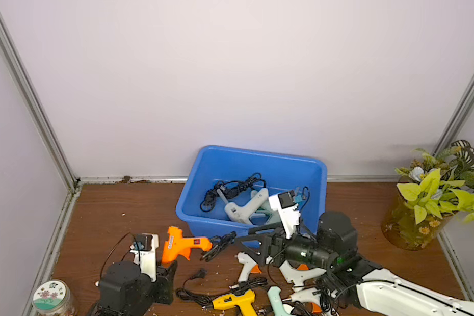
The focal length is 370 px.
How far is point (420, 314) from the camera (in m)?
0.526
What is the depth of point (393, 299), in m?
0.571
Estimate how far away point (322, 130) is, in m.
1.103
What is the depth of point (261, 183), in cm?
117.3
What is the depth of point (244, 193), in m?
1.192
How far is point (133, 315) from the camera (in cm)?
65.0
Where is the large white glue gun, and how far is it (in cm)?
(243, 213), 111.0 cm
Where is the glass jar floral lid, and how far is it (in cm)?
(53, 298), 88.1 cm
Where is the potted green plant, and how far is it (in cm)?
(441, 187), 95.2 cm
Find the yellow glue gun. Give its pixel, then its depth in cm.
(244, 299), 94.1 cm
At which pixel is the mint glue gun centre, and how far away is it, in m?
(280, 312), 0.913 m
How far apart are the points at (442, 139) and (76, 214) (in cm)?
116.0
